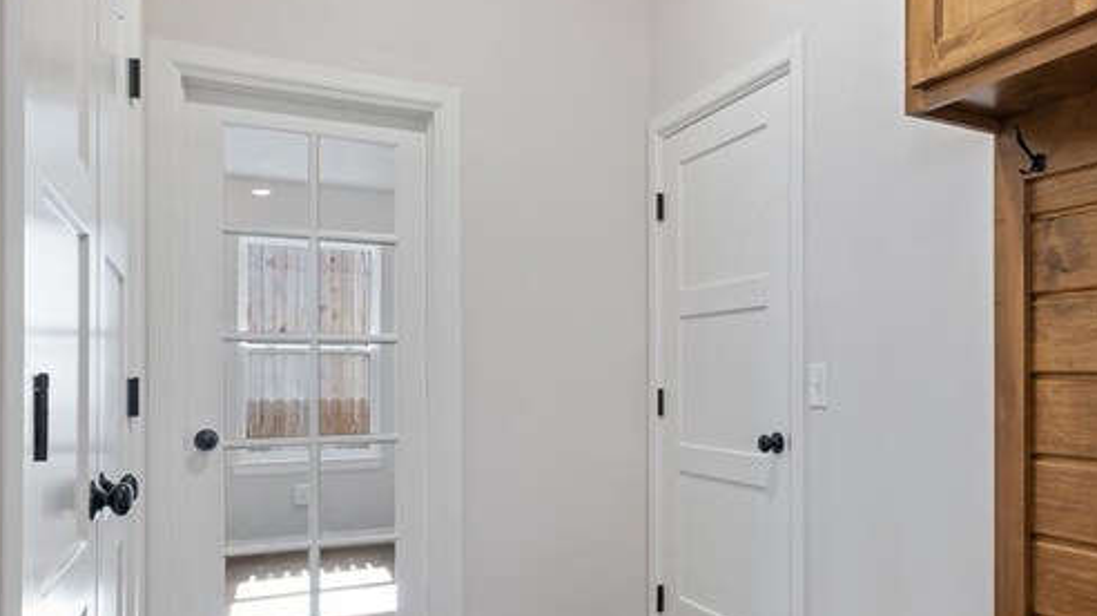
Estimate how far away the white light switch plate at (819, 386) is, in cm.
235.4
